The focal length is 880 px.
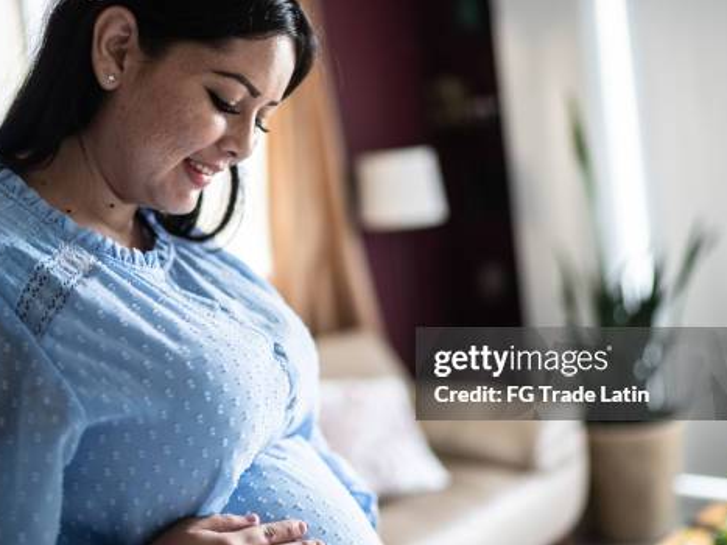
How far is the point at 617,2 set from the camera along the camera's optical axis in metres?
3.16

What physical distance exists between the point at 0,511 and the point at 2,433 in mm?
58

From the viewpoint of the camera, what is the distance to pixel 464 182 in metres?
3.64

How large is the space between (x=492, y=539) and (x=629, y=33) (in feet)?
6.18

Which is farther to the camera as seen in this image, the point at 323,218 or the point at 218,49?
the point at 323,218

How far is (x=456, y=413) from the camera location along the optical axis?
262 centimetres

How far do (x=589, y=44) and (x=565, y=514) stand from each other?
1644 millimetres

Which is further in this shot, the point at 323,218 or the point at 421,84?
the point at 421,84

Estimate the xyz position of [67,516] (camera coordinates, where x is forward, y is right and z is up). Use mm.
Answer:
(726, -248, -204)

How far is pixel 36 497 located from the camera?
660 millimetres

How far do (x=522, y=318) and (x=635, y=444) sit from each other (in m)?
0.93

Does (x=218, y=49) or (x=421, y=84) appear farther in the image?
(x=421, y=84)

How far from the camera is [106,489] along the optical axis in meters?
0.72

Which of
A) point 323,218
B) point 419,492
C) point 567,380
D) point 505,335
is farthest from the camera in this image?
point 323,218

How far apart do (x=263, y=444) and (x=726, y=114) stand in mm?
2558

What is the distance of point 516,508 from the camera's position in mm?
2312

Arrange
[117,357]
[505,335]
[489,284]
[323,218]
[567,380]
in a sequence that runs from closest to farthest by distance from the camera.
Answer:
1. [117,357]
2. [567,380]
3. [505,335]
4. [323,218]
5. [489,284]

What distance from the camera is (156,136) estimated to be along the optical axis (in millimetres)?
790

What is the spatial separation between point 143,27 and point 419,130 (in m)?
2.97

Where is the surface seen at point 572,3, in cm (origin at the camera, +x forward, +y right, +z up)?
(310, 73, 95)

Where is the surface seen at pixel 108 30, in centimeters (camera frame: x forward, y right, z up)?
(78, -23, 22)

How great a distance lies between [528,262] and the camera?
3.38 m

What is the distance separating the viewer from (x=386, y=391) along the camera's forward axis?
8.20ft
